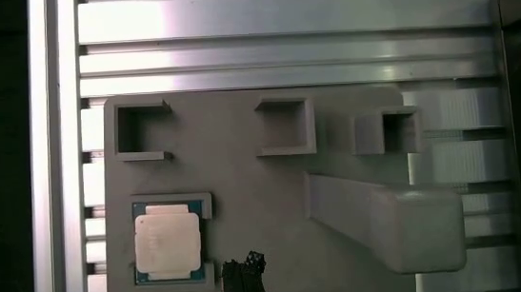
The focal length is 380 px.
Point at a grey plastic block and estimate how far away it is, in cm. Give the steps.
Pixel: (411, 225)
Edge pixels: (381, 260), (389, 187)
Apparent span = √((389 − 381)² + (260 − 187)²) = 73 px
Physical span ≈ 2.6 cm
Distance = focal length × physical span / apparent span = 380 × 2.6 / 73 = 13.5 cm
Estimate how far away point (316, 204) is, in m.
0.246
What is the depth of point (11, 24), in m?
1.114
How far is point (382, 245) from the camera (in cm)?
13.5
